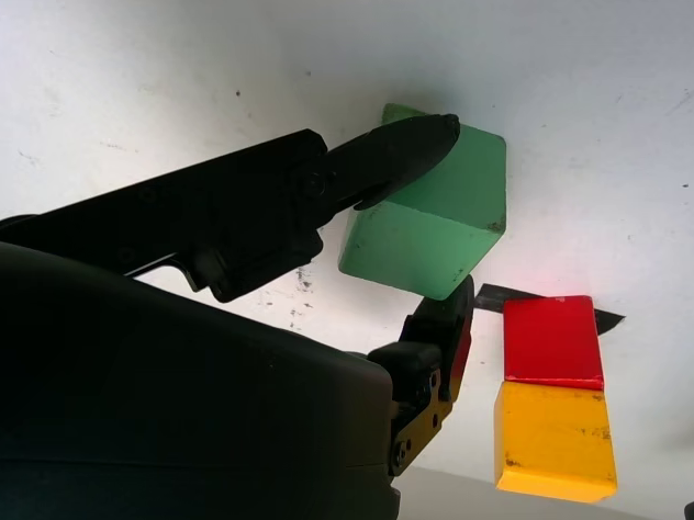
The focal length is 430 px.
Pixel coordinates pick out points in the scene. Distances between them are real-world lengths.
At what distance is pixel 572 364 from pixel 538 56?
6.03 inches

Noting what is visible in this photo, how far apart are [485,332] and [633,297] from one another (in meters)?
0.092

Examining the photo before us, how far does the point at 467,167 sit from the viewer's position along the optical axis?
0.147 metres

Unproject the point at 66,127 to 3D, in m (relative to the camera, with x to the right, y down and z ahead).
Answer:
(-0.135, -0.063, 0.208)

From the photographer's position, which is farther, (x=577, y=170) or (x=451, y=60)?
(x=577, y=170)

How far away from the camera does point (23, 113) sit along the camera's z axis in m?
0.206

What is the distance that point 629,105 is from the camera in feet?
0.468

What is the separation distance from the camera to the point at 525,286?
9.36 inches

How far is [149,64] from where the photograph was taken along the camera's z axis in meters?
0.168

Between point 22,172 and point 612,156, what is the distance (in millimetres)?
297

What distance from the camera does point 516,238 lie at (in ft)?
0.680

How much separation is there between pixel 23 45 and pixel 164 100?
5.6 centimetres

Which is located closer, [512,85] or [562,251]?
[512,85]

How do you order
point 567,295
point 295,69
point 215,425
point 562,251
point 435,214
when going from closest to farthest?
point 215,425 → point 435,214 → point 295,69 → point 562,251 → point 567,295

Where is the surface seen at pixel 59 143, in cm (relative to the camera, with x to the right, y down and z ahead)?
(-14.4, -5.9, 21.8)

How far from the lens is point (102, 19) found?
157 millimetres

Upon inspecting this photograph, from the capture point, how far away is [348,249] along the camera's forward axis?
153mm

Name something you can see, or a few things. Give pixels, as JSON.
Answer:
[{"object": "opposing digit", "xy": [438, 328]}]
